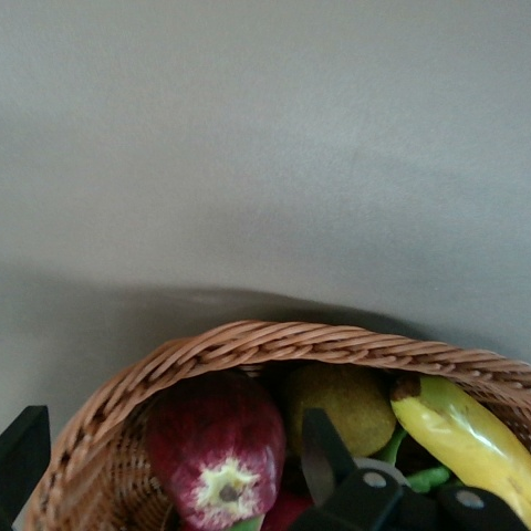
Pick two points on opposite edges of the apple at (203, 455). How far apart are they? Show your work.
Actual span ~ 6.6 cm
Endpoints: (153, 474), (282, 426)
Apparent span = sqrt((282 - 153)**2 + (474 - 426)**2) = 138 px
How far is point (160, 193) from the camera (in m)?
0.236
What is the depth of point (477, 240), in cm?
26.0
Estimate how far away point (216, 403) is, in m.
0.203
